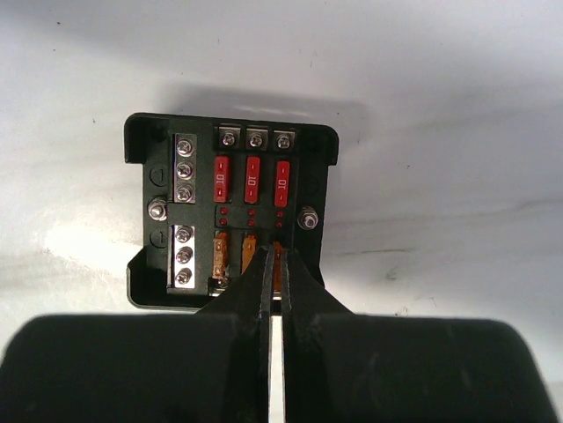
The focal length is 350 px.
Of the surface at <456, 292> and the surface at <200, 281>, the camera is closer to the surface at <200, 281>.
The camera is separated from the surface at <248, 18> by 6.3 inches.
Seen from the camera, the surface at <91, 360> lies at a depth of 1.2 inches.
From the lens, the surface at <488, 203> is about 7.1 inches away.
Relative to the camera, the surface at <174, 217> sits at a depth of 5.9 inches.
